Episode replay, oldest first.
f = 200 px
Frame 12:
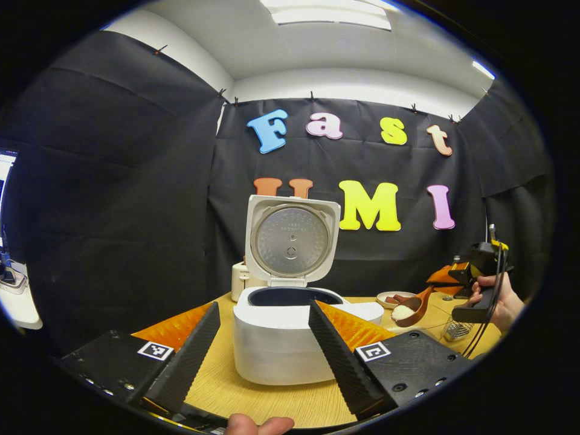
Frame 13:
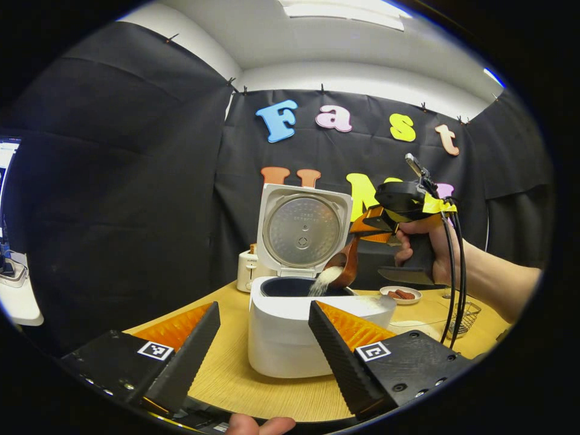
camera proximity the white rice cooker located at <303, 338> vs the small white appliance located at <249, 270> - The white rice cooker.
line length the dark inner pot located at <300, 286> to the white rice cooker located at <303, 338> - 271 mm.
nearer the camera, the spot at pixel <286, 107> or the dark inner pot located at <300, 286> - The dark inner pot located at <300, 286>.
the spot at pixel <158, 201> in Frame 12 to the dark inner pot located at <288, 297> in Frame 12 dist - 698 mm.
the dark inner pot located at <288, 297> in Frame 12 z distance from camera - 432 mm.
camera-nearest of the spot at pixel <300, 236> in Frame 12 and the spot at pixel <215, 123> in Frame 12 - The spot at pixel <300, 236> in Frame 12.
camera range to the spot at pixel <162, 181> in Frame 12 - 718 mm.
